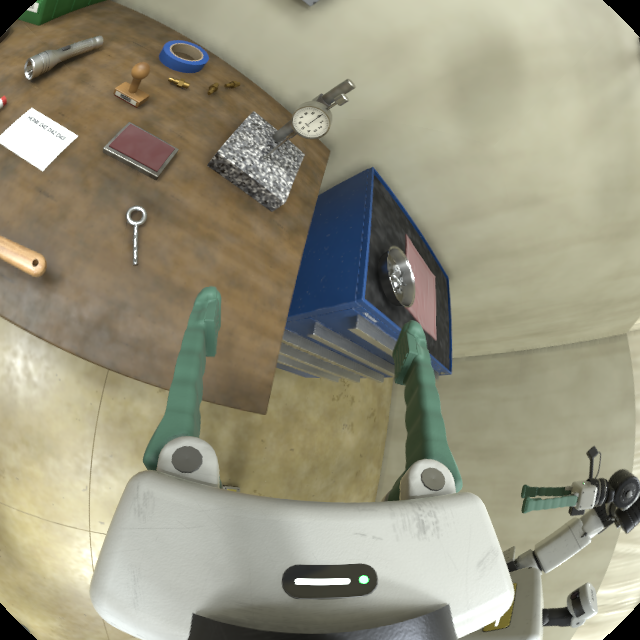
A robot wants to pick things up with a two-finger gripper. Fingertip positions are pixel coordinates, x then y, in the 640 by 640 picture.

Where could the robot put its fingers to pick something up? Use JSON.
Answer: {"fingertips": [[127, 74], [148, 84]]}

